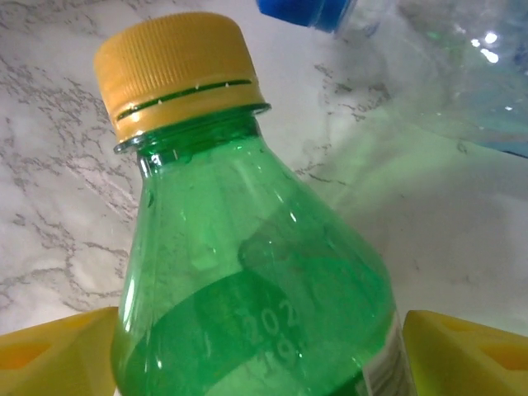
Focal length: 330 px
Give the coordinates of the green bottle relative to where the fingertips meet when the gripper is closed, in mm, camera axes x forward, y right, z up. (-41, -3, 23)
